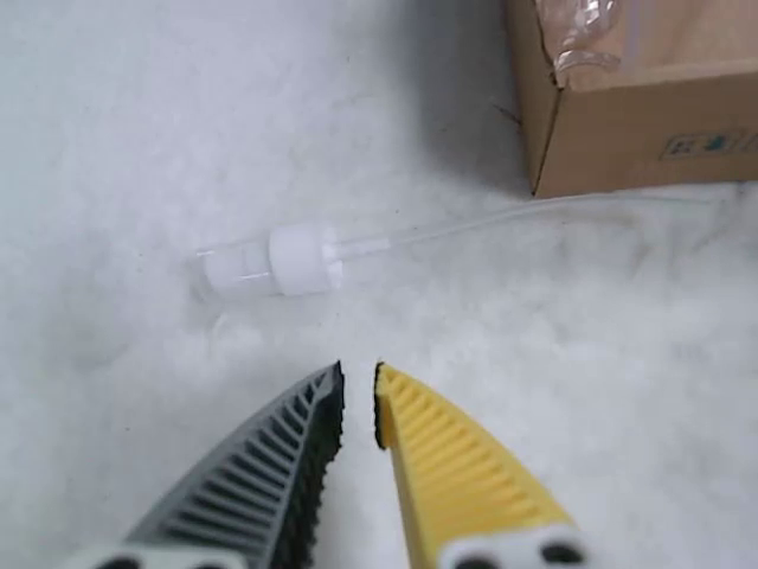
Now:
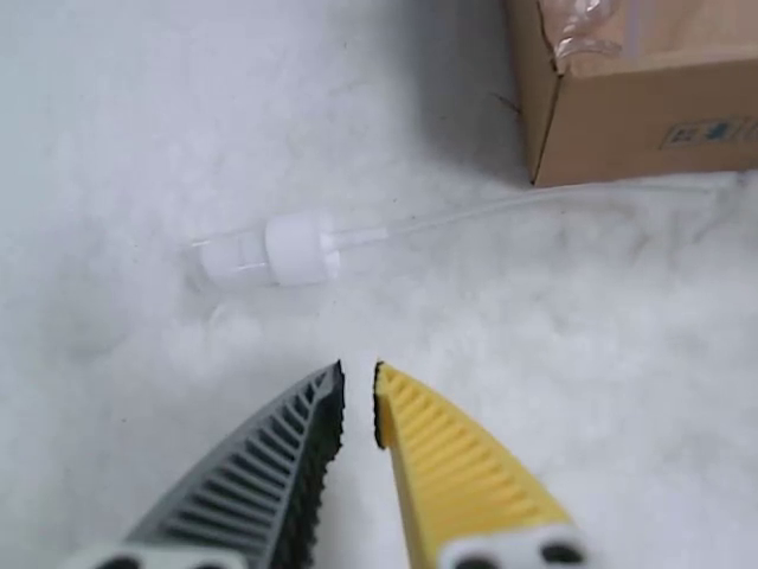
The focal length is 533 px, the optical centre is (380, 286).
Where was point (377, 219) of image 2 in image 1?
[379, 230]
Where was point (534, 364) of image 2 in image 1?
[536, 374]
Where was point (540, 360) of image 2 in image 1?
[542, 370]
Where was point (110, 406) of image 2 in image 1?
[113, 415]
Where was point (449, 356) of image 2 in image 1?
[451, 366]
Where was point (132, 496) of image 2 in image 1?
[134, 505]
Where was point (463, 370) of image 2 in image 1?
[465, 380]
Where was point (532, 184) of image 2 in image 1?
[533, 195]
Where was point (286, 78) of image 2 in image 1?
[289, 91]
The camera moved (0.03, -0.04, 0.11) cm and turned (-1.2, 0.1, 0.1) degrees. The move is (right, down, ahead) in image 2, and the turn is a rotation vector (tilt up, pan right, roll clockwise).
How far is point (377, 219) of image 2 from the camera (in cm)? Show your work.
Same point in image 1: (379, 230)
Lens distortion: small
Corrected for the turn = (379, 230) rotated by (1.2, -0.1, -0.1) degrees = (378, 219)
Disparity in x = 378 - 377 = 1 px, too small to triangulate
Depth ≈ 17.6 cm
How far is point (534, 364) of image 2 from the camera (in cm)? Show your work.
Same point in image 1: (536, 374)
Lens distortion: small
Corrected for the turn = (536, 374) rotated by (1.2, -0.1, -0.1) degrees = (535, 362)
Disparity in y = 362 - 364 = -2 px, too small to triangulate
Depth ≈ 15.5 cm
